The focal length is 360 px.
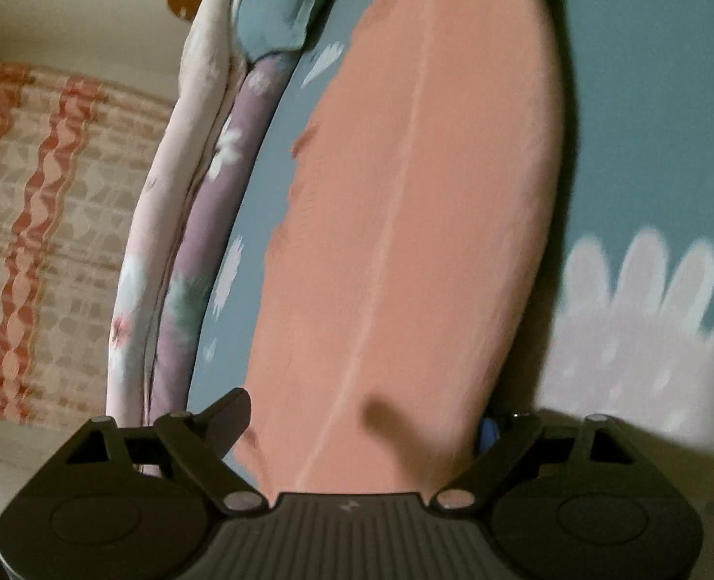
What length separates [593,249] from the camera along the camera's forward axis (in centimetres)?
10.3

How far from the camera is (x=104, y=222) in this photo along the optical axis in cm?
176.7

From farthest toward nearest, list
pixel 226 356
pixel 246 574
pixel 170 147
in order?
pixel 170 147, pixel 226 356, pixel 246 574

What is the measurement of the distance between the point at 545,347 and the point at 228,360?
430 millimetres

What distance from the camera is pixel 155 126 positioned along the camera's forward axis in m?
1.823

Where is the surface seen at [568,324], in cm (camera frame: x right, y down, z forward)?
(7.0, 1.1, 10.6)

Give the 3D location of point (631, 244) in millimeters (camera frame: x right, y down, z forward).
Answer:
(87, -16, 91)

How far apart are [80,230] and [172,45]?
4.055 feet

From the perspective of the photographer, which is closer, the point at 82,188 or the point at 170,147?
the point at 170,147

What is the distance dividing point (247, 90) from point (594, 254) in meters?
0.787

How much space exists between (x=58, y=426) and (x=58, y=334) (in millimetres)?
658

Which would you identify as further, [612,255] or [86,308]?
[86,308]

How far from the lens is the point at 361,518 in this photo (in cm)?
5.5

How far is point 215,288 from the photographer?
2.216ft

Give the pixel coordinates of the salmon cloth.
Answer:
(402, 224)

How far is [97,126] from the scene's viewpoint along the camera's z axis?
1625 mm

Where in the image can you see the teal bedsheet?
[645, 127]

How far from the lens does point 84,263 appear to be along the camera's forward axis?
1.728 m

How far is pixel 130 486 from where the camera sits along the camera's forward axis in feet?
0.179
